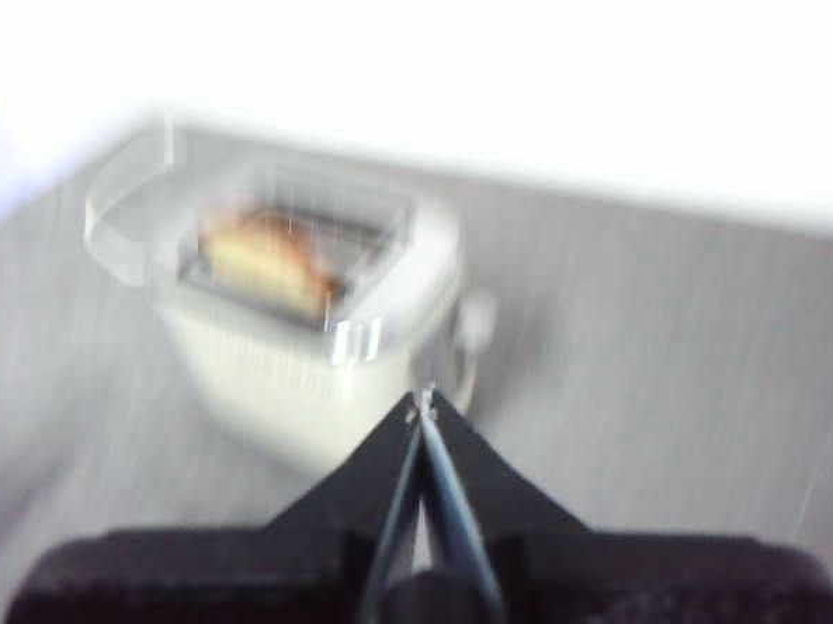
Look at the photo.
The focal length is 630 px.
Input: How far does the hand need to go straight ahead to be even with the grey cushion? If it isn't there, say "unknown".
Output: unknown
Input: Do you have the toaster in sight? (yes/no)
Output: yes
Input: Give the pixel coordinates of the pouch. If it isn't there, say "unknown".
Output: unknown
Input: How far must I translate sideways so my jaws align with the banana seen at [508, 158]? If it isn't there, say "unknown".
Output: unknown
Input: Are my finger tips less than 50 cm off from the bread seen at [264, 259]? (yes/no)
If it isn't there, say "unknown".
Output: yes
